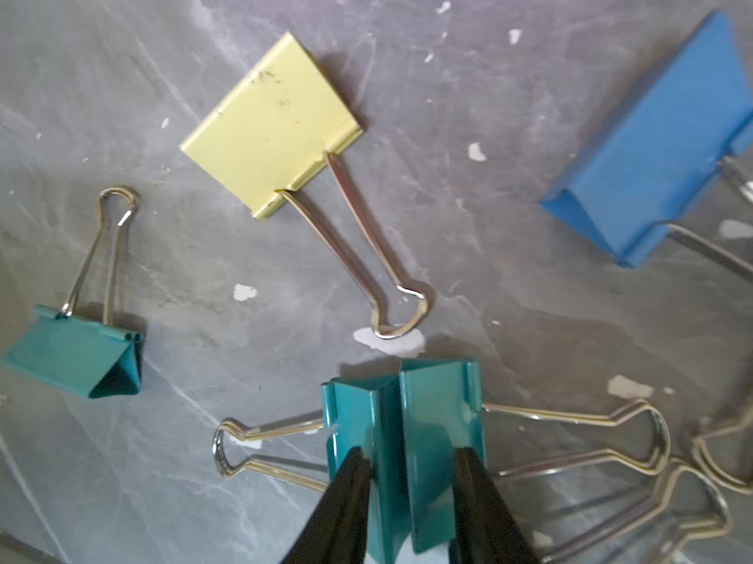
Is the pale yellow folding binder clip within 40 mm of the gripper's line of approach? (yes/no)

no

